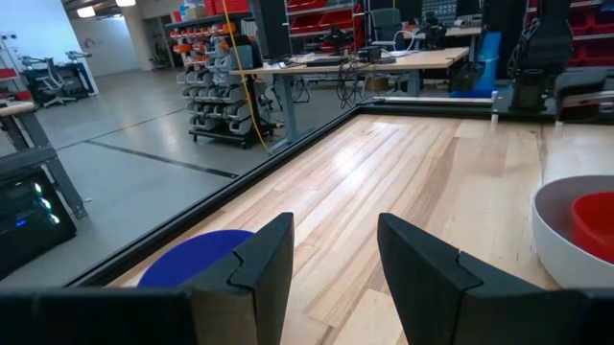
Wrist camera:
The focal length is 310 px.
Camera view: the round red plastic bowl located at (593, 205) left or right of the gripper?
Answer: right
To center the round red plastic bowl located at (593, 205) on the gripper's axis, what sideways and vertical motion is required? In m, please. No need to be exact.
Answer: right 0.27 meters / down 0.08 meters
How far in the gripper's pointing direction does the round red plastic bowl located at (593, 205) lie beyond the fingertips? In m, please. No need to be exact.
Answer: about 0.18 meters
